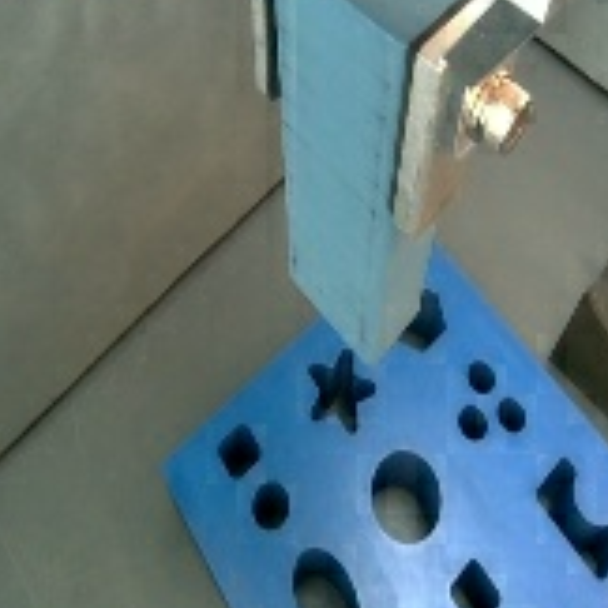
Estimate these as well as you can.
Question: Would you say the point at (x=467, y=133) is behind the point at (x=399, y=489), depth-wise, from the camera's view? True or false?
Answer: False.

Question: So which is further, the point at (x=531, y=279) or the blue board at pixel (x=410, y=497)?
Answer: The point at (x=531, y=279).

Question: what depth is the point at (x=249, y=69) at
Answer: 49.2cm.

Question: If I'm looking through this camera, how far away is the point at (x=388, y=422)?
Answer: 38.3cm.

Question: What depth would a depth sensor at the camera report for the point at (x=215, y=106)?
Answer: 47.9cm.

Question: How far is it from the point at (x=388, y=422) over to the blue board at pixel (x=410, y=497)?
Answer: 5.0cm.

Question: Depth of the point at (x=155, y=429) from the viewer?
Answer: 43.3cm.

